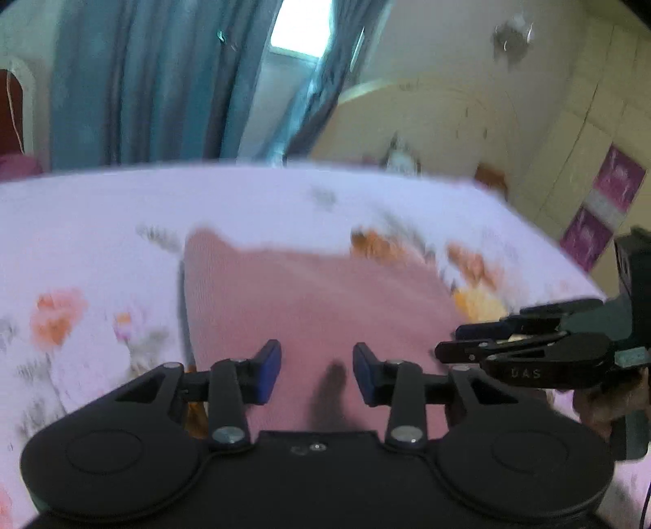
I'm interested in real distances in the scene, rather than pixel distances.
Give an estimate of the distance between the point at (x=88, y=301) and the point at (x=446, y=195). About 67.7 centimetres.
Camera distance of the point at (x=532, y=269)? About 47.6 centimetres.
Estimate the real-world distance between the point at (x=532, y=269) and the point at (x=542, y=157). About 229.1 centimetres.
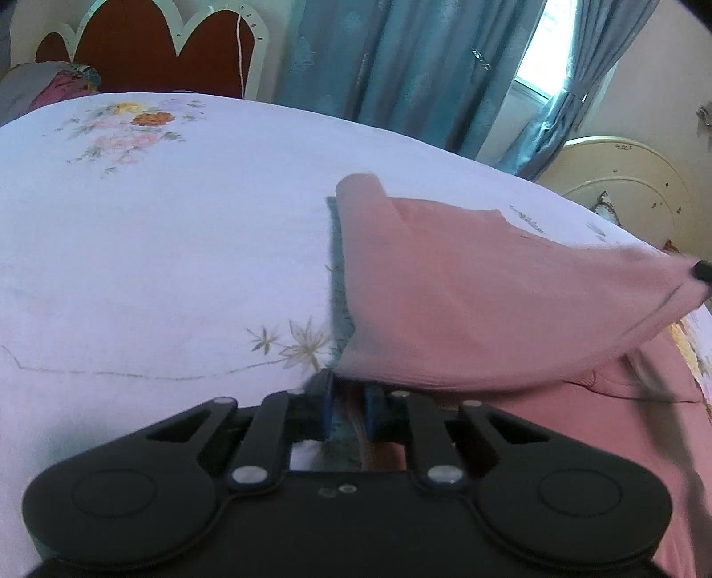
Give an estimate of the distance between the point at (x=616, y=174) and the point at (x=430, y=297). About 178.8 centimetres.
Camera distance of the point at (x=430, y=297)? About 19.0 centimetres.
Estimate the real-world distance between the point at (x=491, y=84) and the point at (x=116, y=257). About 134.4 centimetres.
